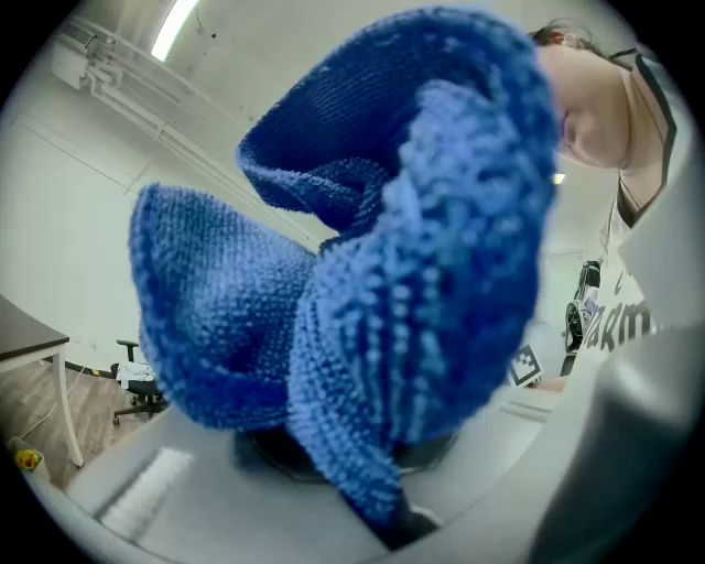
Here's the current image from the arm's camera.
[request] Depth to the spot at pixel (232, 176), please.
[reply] 1.72 meters
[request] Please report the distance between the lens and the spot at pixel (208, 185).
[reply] 1.87 meters
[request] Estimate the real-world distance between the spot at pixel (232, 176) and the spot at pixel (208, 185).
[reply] 0.62 meters
